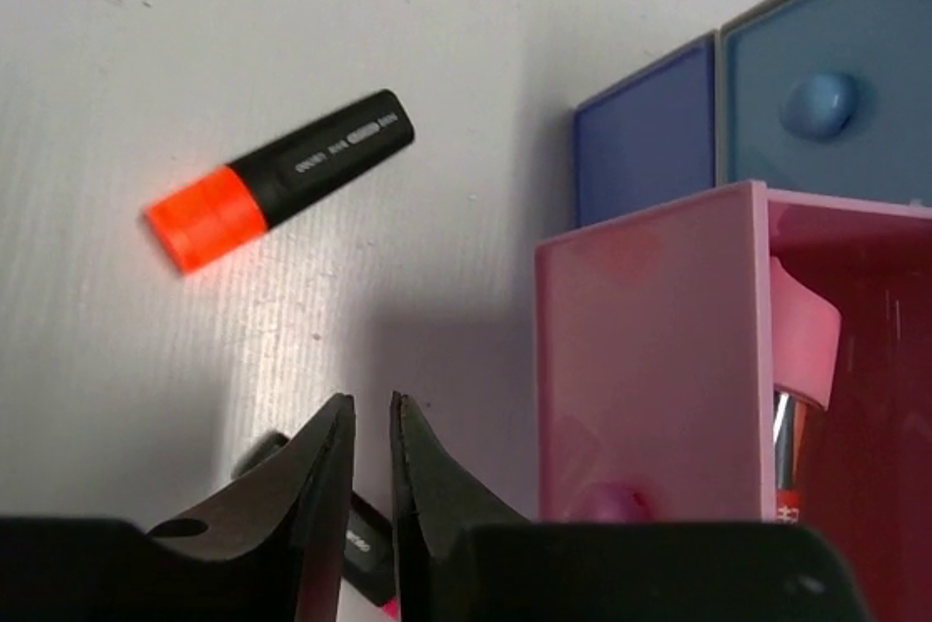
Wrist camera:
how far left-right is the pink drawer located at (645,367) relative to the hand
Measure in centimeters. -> Probably 6.4 centimeters to the right.
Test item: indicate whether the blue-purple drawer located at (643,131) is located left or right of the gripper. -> Right, that's it.
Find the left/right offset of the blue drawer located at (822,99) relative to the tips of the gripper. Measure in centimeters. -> Just about 12.6 centimeters to the right.
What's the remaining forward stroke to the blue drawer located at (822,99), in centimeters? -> 8.8 centimeters along the approach axis.
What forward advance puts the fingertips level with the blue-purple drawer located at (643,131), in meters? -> 0.147 meters in the pointing direction.
